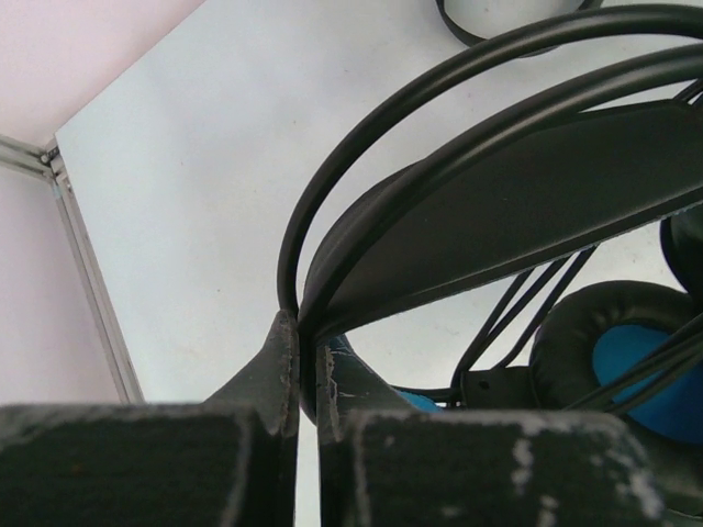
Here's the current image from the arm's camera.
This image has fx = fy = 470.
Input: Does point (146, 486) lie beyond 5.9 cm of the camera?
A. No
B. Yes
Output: A
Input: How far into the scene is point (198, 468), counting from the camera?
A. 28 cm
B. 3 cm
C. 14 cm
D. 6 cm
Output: B
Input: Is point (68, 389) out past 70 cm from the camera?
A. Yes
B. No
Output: B
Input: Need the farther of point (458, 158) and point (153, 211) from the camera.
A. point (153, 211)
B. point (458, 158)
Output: A
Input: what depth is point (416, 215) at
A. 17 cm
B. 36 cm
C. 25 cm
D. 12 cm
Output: D
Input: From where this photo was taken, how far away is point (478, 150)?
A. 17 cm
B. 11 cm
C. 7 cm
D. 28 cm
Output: B
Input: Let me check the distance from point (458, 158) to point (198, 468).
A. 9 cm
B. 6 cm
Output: A
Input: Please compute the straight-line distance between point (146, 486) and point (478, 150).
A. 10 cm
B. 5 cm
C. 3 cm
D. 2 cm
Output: A
